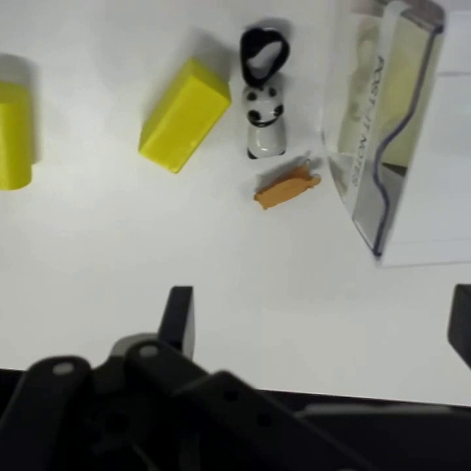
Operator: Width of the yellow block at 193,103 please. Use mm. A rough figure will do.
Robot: 34 mm.
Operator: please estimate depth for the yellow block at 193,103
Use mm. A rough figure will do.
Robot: 282 mm.
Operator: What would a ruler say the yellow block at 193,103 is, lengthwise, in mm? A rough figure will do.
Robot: 65 mm.
